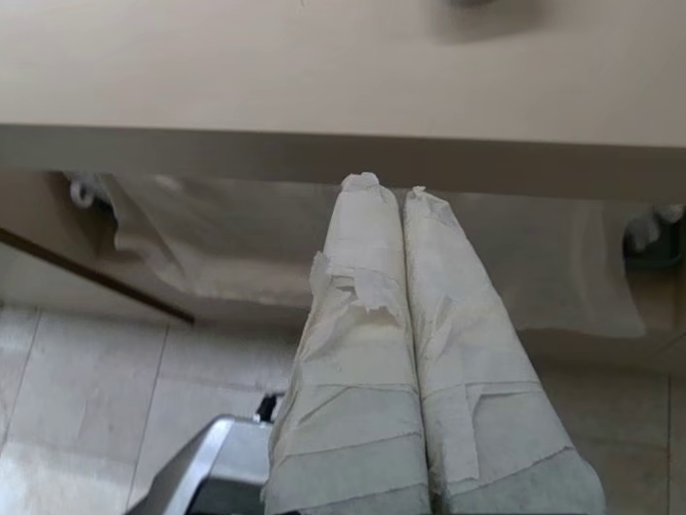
**Question:** Where along the depth axis is pixel x=40, y=222, counting from the camera? A rough figure will do. Don't use digits.
**Answer:** eighty-three centimetres

**Question:** Please compute the straight-line distance between pixel x=601, y=91 and pixel x=40, y=222. A rough figure will do. Don't use digits.
**Answer:** seventy-three centimetres

**Question:** Tell me the distance from the camera to pixel x=538, y=142. A rough figure will do. Don't use digits.
**Answer:** thirty-four centimetres

**Question:** What's the distance from my viewpoint to pixel x=601, y=91? A rough figure will do. Don't use digits.
**Answer:** thirty-four centimetres

**Question:** Estimate the camera's range to pixel x=217, y=266. A rough figure will do. Don't use digits.
**Answer:** ninety-one centimetres

